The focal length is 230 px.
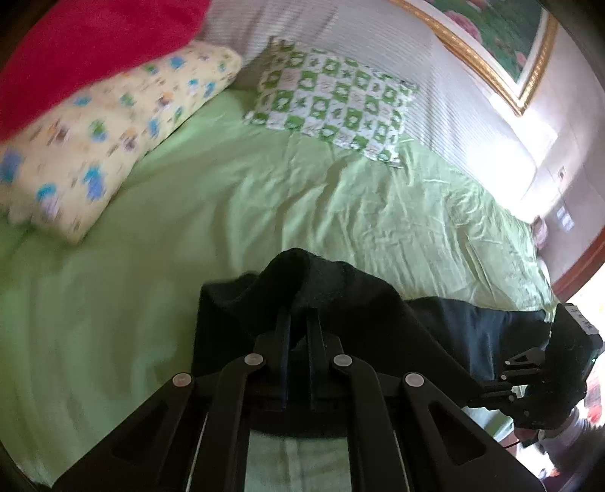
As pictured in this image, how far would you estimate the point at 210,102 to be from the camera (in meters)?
0.385

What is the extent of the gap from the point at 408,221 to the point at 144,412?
0.425 metres

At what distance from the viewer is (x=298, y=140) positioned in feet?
1.345

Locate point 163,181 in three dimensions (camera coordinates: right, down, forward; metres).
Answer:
(-0.170, -0.091, 0.248)

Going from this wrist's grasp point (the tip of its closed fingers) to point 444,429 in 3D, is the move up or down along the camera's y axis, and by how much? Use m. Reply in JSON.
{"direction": "down", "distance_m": 0.018}

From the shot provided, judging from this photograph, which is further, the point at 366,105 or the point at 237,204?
the point at 366,105

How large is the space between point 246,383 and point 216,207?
226 millimetres

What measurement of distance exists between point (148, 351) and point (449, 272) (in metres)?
0.423

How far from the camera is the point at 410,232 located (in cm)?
35.7

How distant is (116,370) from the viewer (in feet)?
0.391

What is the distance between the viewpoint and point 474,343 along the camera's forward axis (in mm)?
220

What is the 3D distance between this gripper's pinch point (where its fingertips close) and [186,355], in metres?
0.098

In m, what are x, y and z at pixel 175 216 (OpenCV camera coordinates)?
(-0.134, -0.041, 0.227)

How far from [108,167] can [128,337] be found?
18.0 cm

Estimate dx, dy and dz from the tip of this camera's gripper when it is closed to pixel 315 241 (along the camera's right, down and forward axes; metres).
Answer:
(0.020, -0.050, 0.143)

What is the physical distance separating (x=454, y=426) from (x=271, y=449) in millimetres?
141

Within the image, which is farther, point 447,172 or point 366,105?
point 447,172

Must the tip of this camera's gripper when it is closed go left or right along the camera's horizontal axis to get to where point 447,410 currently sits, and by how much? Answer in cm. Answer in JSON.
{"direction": "right", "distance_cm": 4.5}

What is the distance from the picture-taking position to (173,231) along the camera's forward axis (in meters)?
0.216

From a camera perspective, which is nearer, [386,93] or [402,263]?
[402,263]

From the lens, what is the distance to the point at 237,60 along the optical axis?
14.36 inches

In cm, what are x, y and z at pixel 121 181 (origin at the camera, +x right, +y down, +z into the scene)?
(-21.2, -8.8, 21.1)

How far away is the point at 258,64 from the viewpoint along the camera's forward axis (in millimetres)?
393

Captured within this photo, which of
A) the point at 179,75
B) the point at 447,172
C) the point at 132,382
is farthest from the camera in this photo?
the point at 447,172

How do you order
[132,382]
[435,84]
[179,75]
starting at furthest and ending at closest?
[435,84] → [179,75] → [132,382]

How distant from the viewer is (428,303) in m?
0.245

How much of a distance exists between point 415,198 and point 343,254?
0.949 ft
